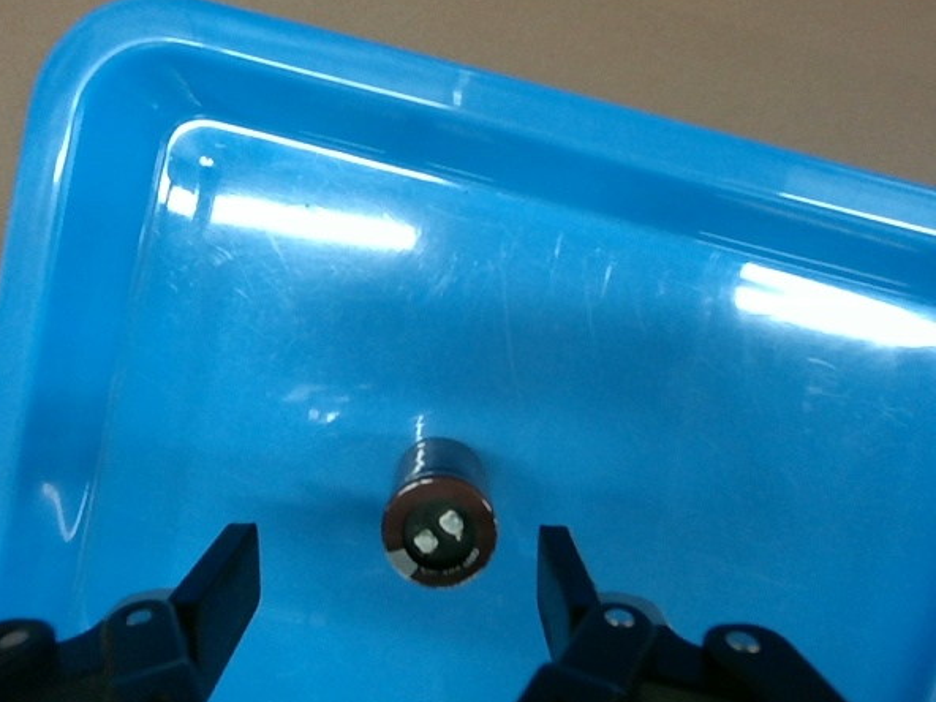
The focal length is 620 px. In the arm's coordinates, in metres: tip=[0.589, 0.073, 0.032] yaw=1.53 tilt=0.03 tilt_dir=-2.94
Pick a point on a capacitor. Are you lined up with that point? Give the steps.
Capacitor: at (438, 524)
Where the gripper would land: (396, 572)
Error right in the image: about 0.011 m
Error up in the image: about 0.016 m
Image right, in the arm's axes = (cos(yaw), sin(yaw)) = (cos(1.53), sin(1.53)) = (0.041, 0.999)
Image up, in the arm's axes = (-sin(yaw), cos(yaw)) = (-0.999, 0.041)
Move = error right * image right + error up * image up = 0.011 * (0.041, 0.999) + 0.016 * (-0.999, 0.041) = (-0.016, 0.012) m
Goal = tip + move = (0.589, 0.073) + (-0.016, 0.012) = (0.573, 0.085) m
Length of the move = sqrt((-0.016)^2 + 0.012^2) = 0.02000 m
Lined up (within 0.02 m)? 0.02000 >= 0.02, so no
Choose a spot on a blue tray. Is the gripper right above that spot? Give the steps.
Blue tray: at (301, 250)
Where the gripper would land: (396, 572)
Error right in the image: about -0.031 m
Error up in the image: about 0.090 m
Image right, in the arm's axes = (cos(yaw), sin(yaw)) = (cos(1.53), sin(1.53)) = (0.041, 0.999)
Image up, in the arm's axes = (-sin(yaw), cos(yaw)) = (-0.999, 0.041)
Move = error right * image right + error up * image up = -0.031 * (0.041, 0.999) + 0.090 * (-0.999, 0.041) = (-0.091, -0.027) m
Goal = tip + move = (0.589, 0.073) + (-0.091, -0.027) = (0.498, 0.046) m
Length of the move = sqrt((-0.091)^2 + (-0.027)^2) = 0.095 m
Lined up (within 0.02 m)? 0.095 >= 0.02, so no
